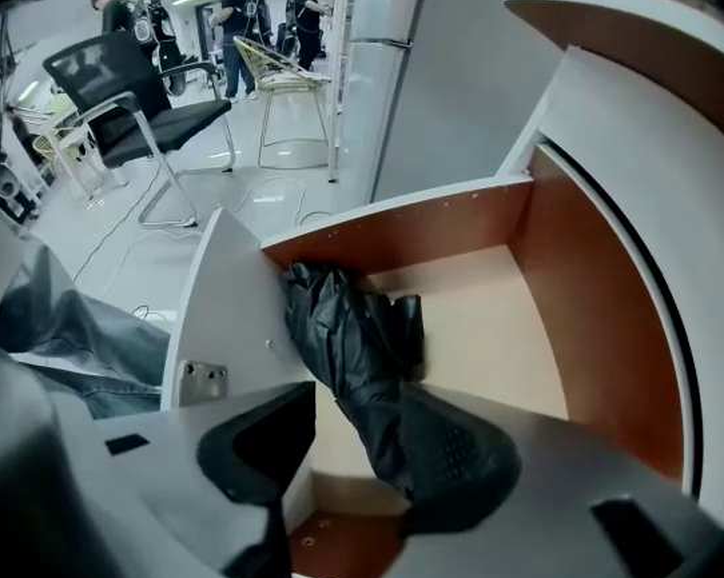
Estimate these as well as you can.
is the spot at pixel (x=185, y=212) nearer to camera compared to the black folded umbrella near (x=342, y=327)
nope
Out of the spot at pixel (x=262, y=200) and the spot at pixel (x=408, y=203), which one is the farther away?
the spot at pixel (x=262, y=200)
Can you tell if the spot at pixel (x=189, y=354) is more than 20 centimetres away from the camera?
nope
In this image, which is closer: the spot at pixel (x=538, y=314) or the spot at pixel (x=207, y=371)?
the spot at pixel (x=207, y=371)
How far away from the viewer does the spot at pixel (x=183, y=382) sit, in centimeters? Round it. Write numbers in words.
nine centimetres
